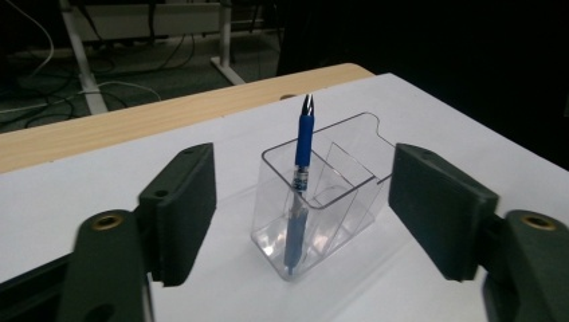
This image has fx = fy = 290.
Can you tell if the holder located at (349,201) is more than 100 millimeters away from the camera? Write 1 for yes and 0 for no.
1

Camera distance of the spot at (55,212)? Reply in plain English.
The spot at (55,212) sits 262 millimeters from the camera.

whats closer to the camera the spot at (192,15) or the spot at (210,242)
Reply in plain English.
Of the spot at (192,15) and the spot at (210,242), the shallower in depth is the spot at (210,242).

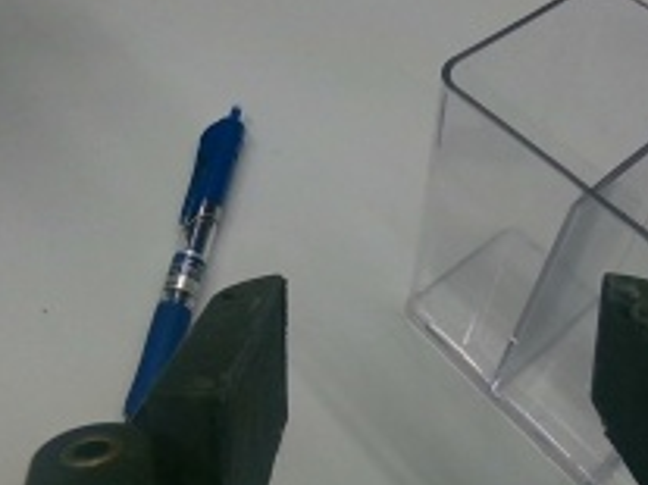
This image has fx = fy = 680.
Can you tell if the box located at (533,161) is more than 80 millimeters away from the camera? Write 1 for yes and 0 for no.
1

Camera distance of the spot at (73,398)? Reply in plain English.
The spot at (73,398) sits 215 millimeters from the camera.

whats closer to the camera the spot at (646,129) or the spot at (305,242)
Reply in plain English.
Of the spot at (646,129) and the spot at (305,242), the shallower in depth is the spot at (646,129).

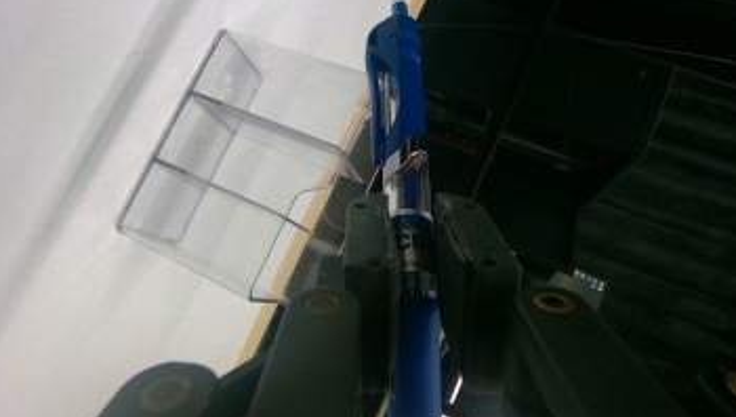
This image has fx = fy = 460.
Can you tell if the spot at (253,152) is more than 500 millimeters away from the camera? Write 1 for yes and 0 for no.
0

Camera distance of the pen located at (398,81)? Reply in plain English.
The pen located at (398,81) sits 110 millimeters from the camera.

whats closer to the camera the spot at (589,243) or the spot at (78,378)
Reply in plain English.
Of the spot at (589,243) and the spot at (78,378), the shallower in depth is the spot at (78,378).

